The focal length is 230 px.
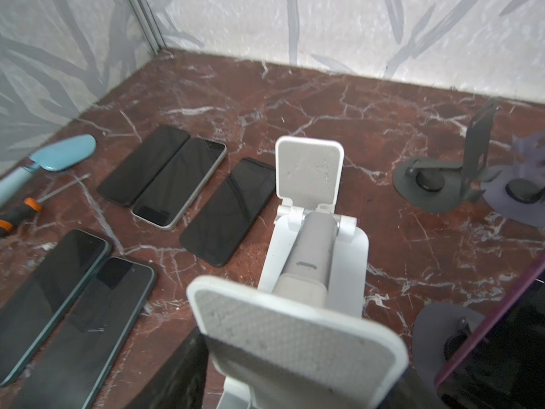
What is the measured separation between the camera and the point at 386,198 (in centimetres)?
28.4

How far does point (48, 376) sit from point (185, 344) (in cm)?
25.4

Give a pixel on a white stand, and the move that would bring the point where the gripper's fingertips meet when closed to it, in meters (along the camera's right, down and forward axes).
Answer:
(296, 329), offset (0.002, -0.018, -0.029)

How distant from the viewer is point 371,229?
265mm

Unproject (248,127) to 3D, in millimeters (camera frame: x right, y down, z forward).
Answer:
(-40, -120, 390)

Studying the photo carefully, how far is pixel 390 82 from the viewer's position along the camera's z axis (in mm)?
410

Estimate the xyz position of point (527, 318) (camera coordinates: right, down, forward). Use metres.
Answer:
(0.129, 0.054, 0.109)

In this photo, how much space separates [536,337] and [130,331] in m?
0.315

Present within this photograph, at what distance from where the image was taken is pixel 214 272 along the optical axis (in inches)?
10.37

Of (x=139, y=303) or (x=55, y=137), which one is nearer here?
(x=139, y=303)

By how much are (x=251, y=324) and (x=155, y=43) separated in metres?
0.762

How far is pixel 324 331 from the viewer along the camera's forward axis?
62 mm

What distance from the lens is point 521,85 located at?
1.198 ft

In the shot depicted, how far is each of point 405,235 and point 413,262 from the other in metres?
0.030

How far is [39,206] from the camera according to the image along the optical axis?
342mm

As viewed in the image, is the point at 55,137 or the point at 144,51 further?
the point at 144,51

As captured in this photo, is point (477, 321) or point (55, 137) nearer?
point (477, 321)

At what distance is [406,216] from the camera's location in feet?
0.878
